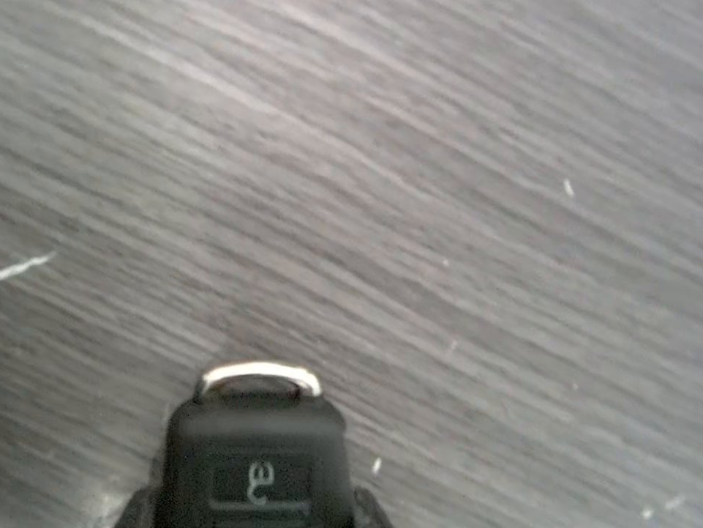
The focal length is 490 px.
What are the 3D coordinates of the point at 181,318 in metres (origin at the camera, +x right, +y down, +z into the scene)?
(-0.033, 0.010, 0.092)

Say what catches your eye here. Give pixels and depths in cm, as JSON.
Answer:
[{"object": "black car key", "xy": [258, 474], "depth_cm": 7.9}]

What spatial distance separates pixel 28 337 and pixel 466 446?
0.288 feet

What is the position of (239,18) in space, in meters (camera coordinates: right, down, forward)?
(-0.021, -0.043, 0.088)

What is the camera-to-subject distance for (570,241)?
0.103 metres

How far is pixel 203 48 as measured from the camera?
3.44 inches

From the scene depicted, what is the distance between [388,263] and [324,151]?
2.4 centimetres

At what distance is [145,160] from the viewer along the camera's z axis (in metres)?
0.088

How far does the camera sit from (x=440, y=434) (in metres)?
0.103

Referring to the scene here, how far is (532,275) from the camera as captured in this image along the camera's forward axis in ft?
0.336

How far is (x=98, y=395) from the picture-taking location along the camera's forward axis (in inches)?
3.55

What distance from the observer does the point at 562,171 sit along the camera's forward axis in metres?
0.101

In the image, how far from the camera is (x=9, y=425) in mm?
88

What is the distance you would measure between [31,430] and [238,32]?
0.268 feet

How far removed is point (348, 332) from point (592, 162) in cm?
5.5
